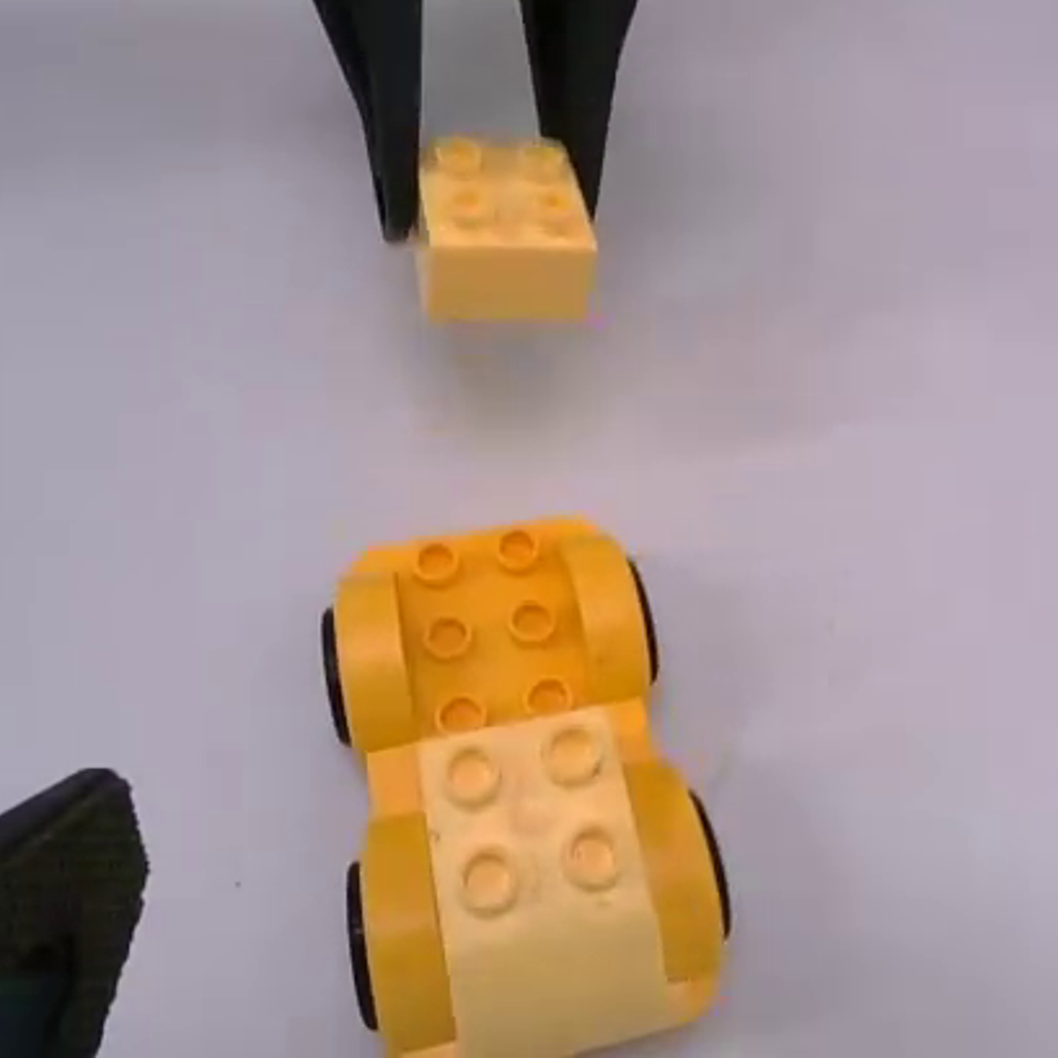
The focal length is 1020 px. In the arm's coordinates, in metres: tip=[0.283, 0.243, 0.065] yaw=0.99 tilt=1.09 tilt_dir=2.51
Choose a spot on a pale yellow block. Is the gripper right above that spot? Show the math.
Pale yellow block: pixel (510, 288)
Where the gripper would land: (588, 951)
Offset right in the picture ≈ -0.018 m
Offset up in the picture ≈ 0.109 m
Picture right, in the arm's axes = (cos(yaw), sin(yaw)) = (cos(0.99), sin(0.99)) = (0.549, 0.836)
Picture up, in the arm's axes = (-sin(yaw), cos(yaw)) = (-0.836, 0.549)
Move = offset right × picture right + offset up × picture up = -0.018 × (0.549, 0.836) + 0.109 × (-0.836, 0.549) = (-0.101, 0.045) m
New position = tip + move = (0.283, 0.243) + (-0.101, 0.045) = (0.182, 0.288) m
Length of the move = √((-0.101)² + 0.045²) = 0.111 m
Lined up (within 0.02 m)? 0.111 ≥ 0.02, so no
